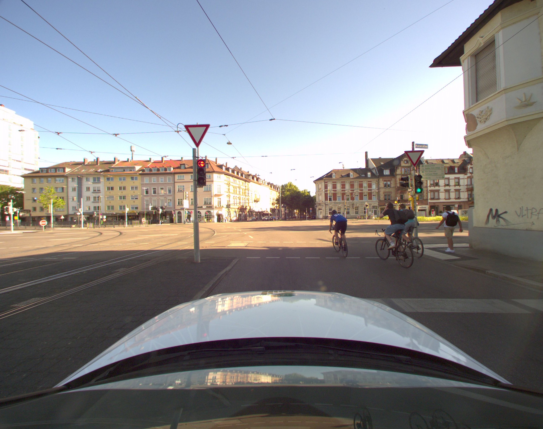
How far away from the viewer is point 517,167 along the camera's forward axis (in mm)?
6152

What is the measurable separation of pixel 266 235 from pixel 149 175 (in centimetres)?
5803

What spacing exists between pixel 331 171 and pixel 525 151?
57879 mm

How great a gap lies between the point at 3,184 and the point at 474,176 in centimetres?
12372

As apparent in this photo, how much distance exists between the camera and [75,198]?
5859 centimetres

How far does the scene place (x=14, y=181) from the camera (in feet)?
248

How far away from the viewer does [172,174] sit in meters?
58.1

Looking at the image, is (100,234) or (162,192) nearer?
(100,234)

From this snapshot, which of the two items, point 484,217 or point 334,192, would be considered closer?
point 484,217

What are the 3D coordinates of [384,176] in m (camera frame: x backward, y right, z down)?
(-56.95, 30.59, -10.27)

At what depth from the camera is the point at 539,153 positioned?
5619mm

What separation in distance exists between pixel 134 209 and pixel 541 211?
7144cm

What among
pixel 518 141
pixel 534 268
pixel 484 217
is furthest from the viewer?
pixel 484 217

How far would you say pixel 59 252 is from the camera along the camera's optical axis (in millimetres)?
8817

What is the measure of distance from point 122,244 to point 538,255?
16.3 m

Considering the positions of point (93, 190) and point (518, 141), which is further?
point (93, 190)

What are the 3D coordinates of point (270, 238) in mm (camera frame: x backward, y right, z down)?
(-12712, -302, 1523)

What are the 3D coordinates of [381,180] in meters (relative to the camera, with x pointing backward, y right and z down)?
(-57.27, 29.90, -9.22)

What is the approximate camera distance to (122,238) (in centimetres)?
1417

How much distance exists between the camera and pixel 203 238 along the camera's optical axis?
515 inches

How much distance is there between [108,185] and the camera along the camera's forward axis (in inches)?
2303

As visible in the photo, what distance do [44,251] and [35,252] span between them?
0.30m

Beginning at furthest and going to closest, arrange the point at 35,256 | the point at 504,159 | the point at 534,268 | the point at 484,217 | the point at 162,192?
the point at 162,192, the point at 35,256, the point at 484,217, the point at 504,159, the point at 534,268
